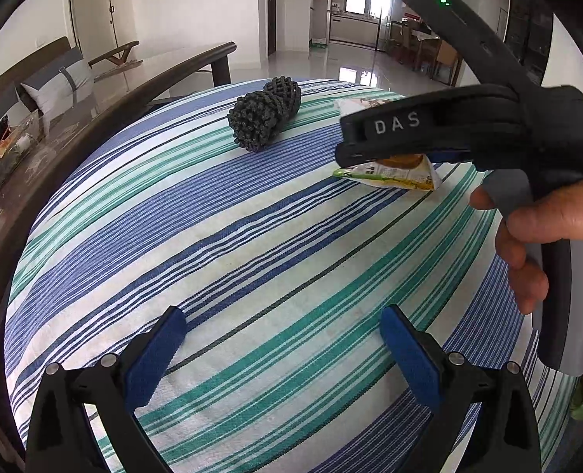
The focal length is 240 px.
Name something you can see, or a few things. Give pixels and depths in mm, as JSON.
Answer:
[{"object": "striped cloth", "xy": [245, 234], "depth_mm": 140}]

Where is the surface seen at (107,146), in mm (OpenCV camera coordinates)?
(-228, -116, 216)

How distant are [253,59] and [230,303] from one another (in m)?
2.513

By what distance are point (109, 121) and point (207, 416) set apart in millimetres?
374

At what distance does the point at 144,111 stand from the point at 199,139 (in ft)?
0.763

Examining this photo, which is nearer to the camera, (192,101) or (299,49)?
(192,101)

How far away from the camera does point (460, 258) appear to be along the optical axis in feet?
0.440

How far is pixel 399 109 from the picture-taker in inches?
3.15

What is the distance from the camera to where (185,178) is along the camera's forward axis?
17.1 cm

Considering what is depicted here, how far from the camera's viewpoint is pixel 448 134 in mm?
68

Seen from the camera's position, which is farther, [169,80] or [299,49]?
[299,49]

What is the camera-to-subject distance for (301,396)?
8.7 cm

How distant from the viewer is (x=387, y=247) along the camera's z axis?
0.138 m

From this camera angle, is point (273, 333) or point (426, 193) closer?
point (273, 333)

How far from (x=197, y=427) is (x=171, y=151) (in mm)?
220

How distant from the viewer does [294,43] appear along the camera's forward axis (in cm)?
259.2

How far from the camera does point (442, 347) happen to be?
99 millimetres

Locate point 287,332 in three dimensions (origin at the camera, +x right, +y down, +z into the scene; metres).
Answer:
(-0.002, 0.045, 0.106)
